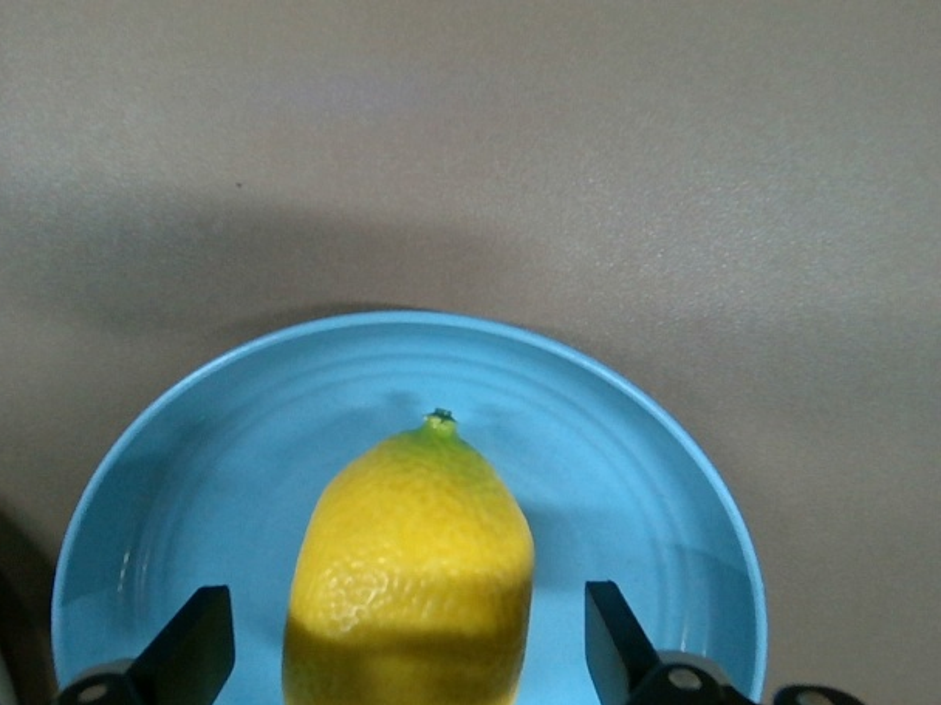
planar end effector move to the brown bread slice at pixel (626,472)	not in view
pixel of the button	no button in view
